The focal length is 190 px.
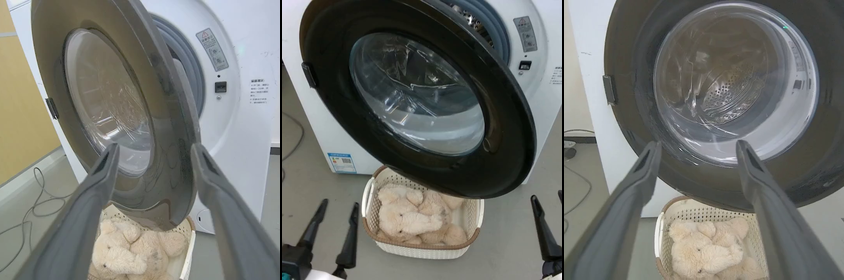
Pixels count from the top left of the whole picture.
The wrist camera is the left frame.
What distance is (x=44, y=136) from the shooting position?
4.043ft

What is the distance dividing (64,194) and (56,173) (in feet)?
0.842

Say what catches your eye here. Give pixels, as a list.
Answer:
- door [106,97]

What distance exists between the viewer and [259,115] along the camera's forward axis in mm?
357

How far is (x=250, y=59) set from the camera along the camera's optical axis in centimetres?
32.0

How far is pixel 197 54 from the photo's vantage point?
372 mm

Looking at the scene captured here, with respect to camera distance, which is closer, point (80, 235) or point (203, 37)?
point (80, 235)

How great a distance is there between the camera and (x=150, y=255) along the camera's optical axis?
0.490 m

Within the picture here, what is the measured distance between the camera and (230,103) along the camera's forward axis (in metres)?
0.387

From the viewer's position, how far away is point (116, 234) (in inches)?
20.94

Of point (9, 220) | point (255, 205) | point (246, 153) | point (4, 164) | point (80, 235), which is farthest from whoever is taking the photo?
point (4, 164)

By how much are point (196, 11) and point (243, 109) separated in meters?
0.204

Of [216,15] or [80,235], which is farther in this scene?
[216,15]

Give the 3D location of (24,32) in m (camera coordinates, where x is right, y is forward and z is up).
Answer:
(-0.306, 0.512, 0.285)

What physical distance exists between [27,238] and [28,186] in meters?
0.421

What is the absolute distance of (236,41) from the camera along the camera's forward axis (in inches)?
12.46

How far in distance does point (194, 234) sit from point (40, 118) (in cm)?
111.5

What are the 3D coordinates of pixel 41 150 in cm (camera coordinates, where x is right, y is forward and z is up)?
(-61.5, 122.2, -6.4)
